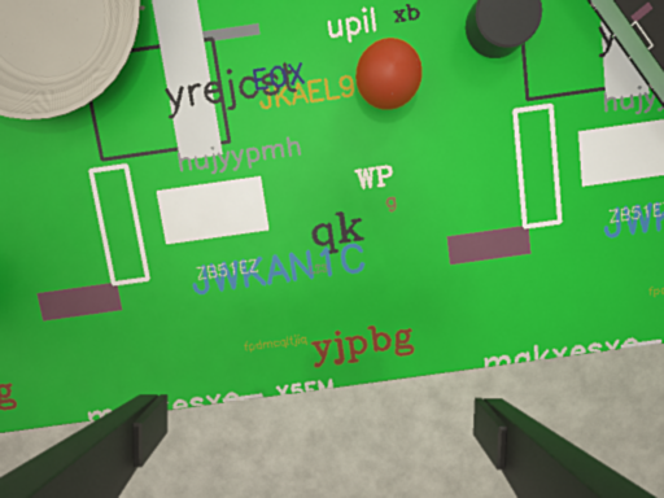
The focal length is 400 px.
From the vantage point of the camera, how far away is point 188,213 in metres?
0.290

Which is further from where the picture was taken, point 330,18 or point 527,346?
point 527,346

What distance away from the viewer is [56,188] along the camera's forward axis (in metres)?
0.288

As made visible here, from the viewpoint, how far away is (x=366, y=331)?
301mm

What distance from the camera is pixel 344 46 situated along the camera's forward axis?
27.9cm

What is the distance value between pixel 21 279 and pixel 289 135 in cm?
22.4

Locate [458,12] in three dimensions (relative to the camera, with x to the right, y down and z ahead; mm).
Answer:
(87, -163, 277)

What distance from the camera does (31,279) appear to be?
0.295m

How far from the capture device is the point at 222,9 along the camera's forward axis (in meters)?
0.275

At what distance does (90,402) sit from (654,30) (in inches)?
18.66

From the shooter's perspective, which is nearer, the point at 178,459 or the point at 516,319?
the point at 516,319

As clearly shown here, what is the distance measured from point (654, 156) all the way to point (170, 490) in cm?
131.0

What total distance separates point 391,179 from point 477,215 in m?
0.069

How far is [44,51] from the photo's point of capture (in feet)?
0.899

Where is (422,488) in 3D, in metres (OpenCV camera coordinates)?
(0.253, 0.672, 1.126)

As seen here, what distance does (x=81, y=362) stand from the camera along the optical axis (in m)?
0.302
